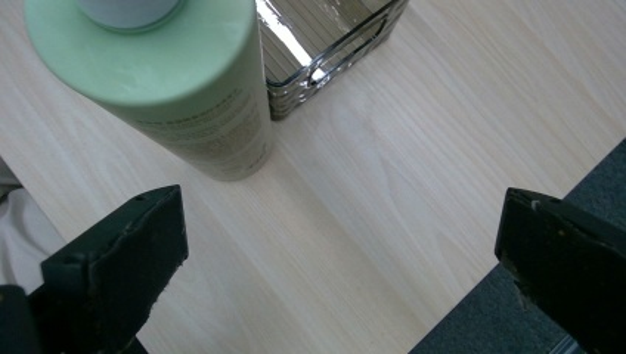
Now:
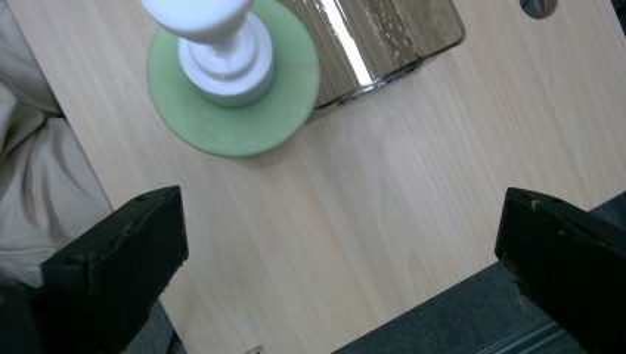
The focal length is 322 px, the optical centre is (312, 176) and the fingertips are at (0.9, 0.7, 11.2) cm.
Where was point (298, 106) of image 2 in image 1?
[232, 21]
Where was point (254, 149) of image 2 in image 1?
[188, 87]
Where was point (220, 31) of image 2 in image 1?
out of view
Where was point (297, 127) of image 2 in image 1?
[239, 47]
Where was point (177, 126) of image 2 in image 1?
[77, 79]
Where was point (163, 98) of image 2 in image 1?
[53, 46]
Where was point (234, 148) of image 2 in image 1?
[159, 90]
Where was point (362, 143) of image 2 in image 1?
[349, 126]
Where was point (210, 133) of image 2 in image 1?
[121, 76]
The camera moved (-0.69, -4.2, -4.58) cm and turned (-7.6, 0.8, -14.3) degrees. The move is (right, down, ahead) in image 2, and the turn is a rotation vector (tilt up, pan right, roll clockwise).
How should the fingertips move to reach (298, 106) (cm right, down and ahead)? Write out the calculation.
Match in image 1: (232, 21)
Lens distortion: small
With the camera's turn undone = (232, 21) rotated by (7.6, -0.8, 14.3) degrees = (270, -53)
Parallax in y = -53 − 106 = -159 px
Pixels from centre = -53 − 176 = -229 px
Depth = (focal length × move down − pixels from centre × move ahead) ÷ parallax = (322 × (-4.2) − (-229) × (-4.58)) ÷ (-159) = (-1352.4 − 1048.82) ÷ (-159) = -2401.22 ÷ (-159) = 15.1 cm
Right of the camera = (x − centre x) × depth ÷ focal length = (298 − 312) × 15.1 ÷ 322 = -0.7 cm
Down from the camera = (y − centre y) × depth ÷ focal length = (106 − 176) × 15.1 ÷ 322 = -3.3 cm
Offset = (right, down, depth) − fingertips = (-0.7, -3.3, 15.1) − (0.9, 0.7, 11.2) = (-1.6, -4.0, 3.9) cm
Between the fingers? no
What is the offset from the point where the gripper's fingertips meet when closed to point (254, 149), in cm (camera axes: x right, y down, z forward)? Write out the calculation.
Match in image 1: (188, 87)
Lens distortion: small
With the camera's turn undone = (188, 87) rotated by (7.6, -0.8, 14.3) degrees = (209, 8)
Parallax in y = 8 − 149 = -141 px
Pixels from centre = 8 − 176 = -168 px
Depth = (focal length × move down − pixels from centre × move ahead) ÷ parallax = (322 × (-4.2) − (-168) × (-4.58)) ÷ (-141) = (-1352.4 − 769.44) ÷ (-141) = -2121.84 ÷ (-141) = 15.0 cm
Right of the camera = (x − centre x) × depth ÷ focal length = (254 − 312) × 15.0 ÷ 322 = -2.7 cm
Down from the camera = (y − centre y) × depth ÷ focal length = (149 − 176) × 15.0 ÷ 322 = -1.3 cm
Offset = (right, down, depth) − fingertips = (-2.7, -1.3, 15.0) − (0.9, 0.7, 11.2) = (-3.6, -2.0, 3.8) cm
Between the fingers? no
